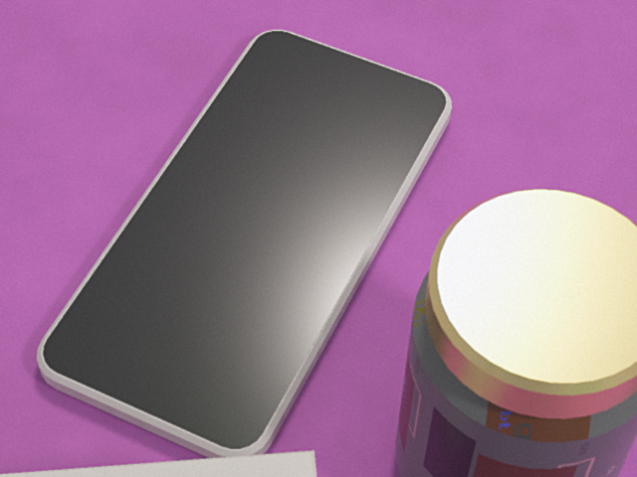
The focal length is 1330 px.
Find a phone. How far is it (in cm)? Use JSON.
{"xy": [247, 246], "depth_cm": 41.7}
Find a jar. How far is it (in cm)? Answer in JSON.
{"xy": [525, 343], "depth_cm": 29.8}
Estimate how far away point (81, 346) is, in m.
0.395
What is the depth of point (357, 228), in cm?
42.2
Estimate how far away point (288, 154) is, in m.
0.439
